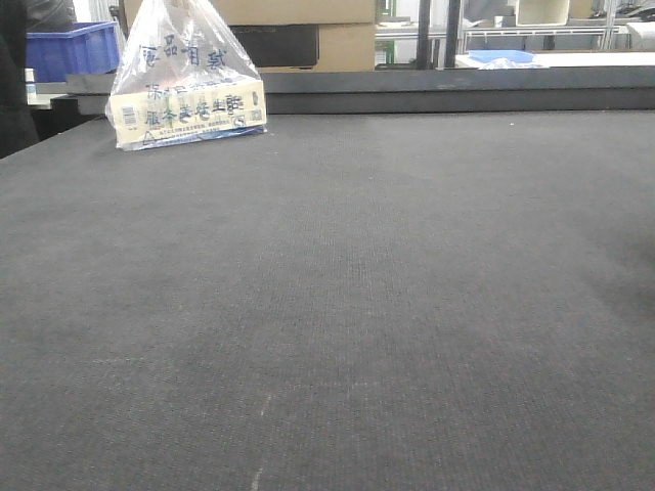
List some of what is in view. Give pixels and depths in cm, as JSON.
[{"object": "large cardboard box", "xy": [346, 29], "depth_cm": 97.6}, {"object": "blue plastic crate", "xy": [88, 47], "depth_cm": 176.0}, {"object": "clear plastic bag with box", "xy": [179, 85], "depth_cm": 77.9}]
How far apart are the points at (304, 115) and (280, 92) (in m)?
0.062
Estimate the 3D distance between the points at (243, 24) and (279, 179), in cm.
49.4
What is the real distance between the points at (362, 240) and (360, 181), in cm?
17.6
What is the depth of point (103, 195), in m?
0.589
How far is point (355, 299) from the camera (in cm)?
36.3
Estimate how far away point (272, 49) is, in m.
0.993
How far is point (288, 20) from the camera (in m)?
0.963
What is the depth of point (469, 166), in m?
0.660
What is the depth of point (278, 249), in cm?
43.9
